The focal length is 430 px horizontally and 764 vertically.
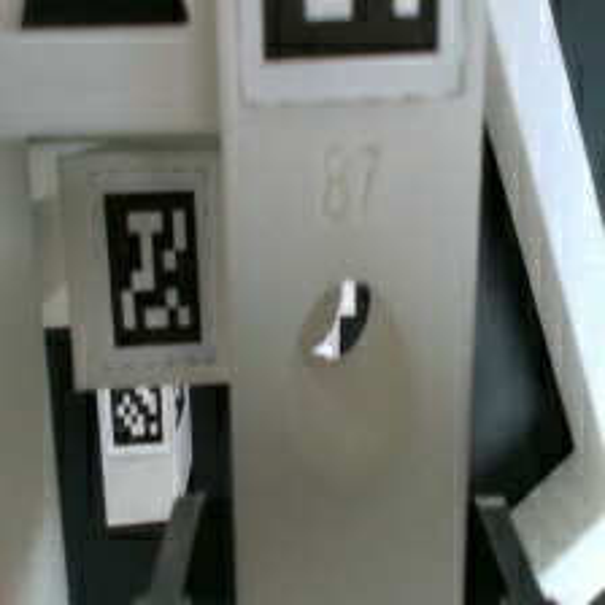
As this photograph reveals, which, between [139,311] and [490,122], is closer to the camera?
[139,311]

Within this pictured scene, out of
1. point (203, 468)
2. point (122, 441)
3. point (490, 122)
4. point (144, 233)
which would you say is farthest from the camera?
point (203, 468)

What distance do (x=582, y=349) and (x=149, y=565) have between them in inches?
8.10

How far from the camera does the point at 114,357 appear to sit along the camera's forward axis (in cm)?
9.1

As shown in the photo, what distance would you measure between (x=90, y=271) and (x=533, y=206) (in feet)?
0.54

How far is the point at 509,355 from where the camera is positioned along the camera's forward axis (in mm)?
206

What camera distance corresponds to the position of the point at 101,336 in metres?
0.09

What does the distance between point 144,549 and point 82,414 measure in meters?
0.05

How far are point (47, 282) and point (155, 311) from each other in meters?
0.04

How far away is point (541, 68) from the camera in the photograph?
0.533 feet

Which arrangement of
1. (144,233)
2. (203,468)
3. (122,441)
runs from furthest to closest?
(203,468) → (122,441) → (144,233)

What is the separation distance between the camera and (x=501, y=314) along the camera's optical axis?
0.20 m

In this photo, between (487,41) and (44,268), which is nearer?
(44,268)

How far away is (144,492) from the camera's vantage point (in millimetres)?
167

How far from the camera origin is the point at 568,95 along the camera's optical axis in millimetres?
164

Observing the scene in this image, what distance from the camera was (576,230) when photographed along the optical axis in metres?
0.17

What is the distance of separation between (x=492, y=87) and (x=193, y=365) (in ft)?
0.47

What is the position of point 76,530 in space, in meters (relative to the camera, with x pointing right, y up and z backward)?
(-0.113, -0.064, -0.210)

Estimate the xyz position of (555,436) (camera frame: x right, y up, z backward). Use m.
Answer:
(0.123, -0.039, -0.213)

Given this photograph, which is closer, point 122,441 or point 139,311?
point 139,311

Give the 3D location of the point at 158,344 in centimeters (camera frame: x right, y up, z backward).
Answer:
(-3.2, -0.6, -9.1)

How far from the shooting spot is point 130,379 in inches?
3.62

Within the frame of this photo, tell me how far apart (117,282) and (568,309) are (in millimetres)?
170
